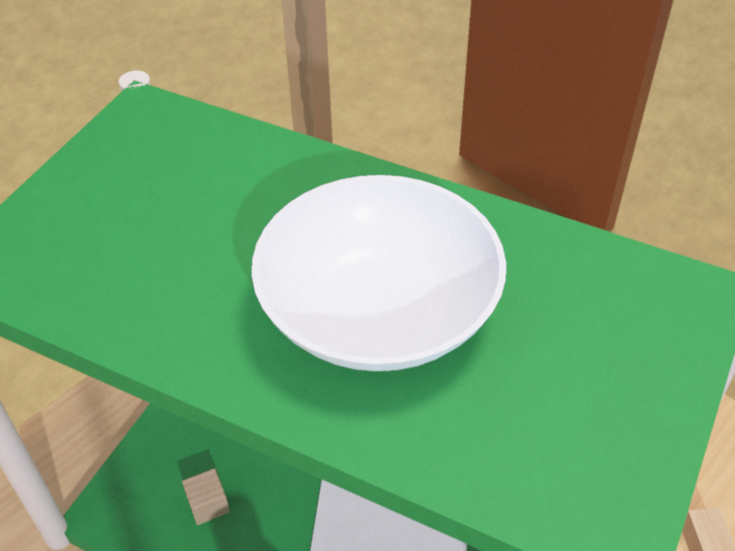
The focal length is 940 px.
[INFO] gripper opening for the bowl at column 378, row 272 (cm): 12
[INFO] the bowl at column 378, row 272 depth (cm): 48
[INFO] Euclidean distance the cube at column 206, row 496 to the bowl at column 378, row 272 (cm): 28
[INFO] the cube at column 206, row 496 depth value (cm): 67
